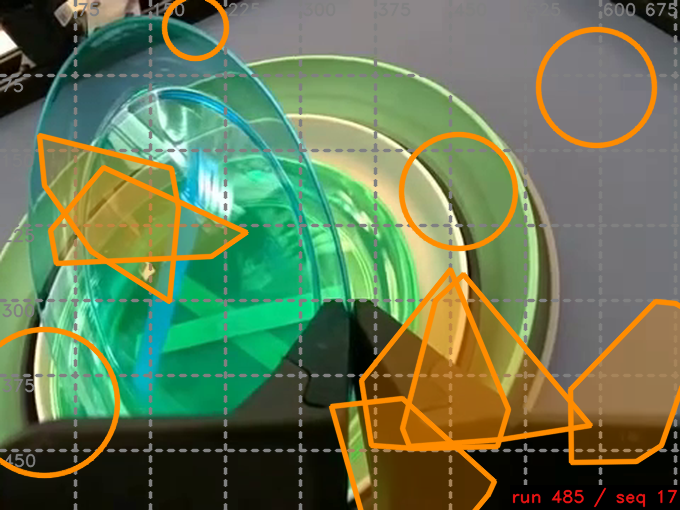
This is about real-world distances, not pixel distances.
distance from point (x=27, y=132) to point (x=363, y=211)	35.9 cm
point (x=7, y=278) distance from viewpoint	21.6 cm
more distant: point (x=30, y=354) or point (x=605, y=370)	point (x=30, y=354)
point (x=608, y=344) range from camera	17.9 cm
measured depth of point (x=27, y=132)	38.9 cm
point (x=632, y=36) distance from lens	26.2 cm
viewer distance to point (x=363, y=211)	19.9 cm
